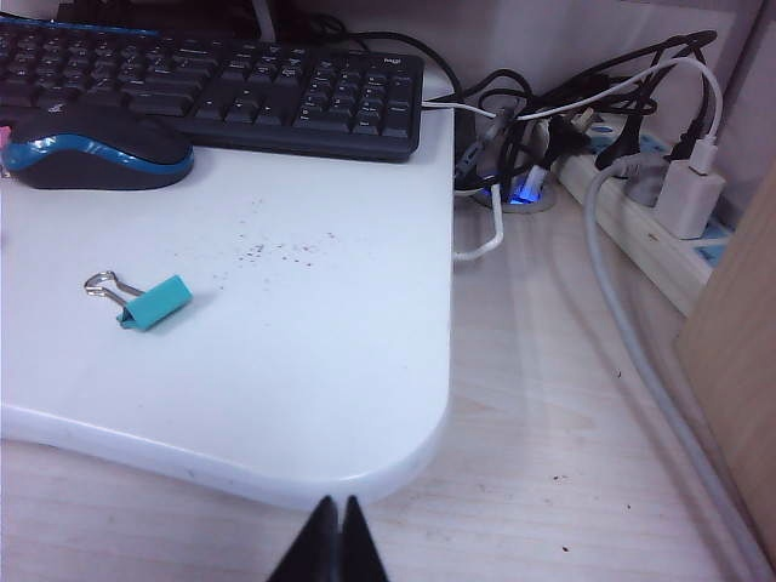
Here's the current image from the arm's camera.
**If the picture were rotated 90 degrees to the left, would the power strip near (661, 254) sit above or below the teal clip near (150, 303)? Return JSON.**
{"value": "above"}

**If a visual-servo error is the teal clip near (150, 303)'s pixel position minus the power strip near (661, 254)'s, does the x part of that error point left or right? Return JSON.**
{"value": "left"}

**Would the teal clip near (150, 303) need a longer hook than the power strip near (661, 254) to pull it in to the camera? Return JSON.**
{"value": "no"}

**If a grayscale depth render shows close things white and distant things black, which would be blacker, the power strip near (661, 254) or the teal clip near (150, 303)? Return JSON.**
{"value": "the power strip"}

